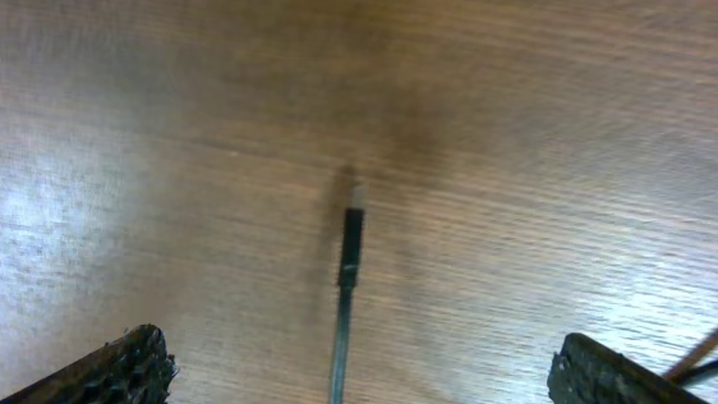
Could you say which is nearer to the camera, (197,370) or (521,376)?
(521,376)

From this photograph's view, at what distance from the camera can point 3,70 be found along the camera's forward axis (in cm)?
13.9

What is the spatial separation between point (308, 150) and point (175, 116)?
0.045 meters

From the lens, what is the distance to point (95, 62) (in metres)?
0.133

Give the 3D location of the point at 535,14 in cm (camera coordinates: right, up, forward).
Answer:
(4.8, 5.1, 11.1)

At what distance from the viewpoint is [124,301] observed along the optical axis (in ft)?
0.545

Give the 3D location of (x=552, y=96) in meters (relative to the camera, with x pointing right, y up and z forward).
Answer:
(0.056, 0.030, 0.118)

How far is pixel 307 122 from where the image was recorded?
0.429 feet

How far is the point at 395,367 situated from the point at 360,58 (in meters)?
0.113

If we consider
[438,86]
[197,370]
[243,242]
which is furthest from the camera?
[197,370]

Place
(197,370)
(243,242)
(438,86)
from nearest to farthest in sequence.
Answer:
(438,86) < (243,242) < (197,370)

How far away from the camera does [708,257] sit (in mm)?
128

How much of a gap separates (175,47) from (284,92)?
0.120 ft

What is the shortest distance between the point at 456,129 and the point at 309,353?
101mm

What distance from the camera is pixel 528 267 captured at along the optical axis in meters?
0.137

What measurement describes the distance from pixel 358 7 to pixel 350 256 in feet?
0.252

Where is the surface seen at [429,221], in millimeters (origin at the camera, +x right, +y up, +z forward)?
(23, -6, 136)

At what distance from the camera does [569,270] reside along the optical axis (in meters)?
0.136

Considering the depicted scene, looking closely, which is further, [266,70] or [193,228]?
[193,228]

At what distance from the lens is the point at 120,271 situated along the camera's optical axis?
16.1cm

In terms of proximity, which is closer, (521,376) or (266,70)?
(266,70)

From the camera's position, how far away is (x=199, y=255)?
0.153m

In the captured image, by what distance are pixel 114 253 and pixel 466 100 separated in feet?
0.458
